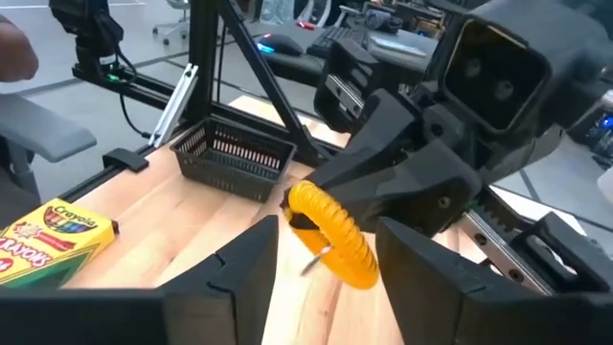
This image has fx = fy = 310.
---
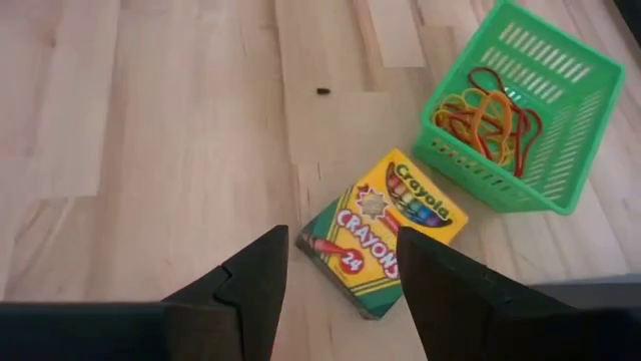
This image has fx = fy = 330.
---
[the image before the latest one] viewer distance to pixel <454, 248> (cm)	47
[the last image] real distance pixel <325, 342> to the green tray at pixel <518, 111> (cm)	25
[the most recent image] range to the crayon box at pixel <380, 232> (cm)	21
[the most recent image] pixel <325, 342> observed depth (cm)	21
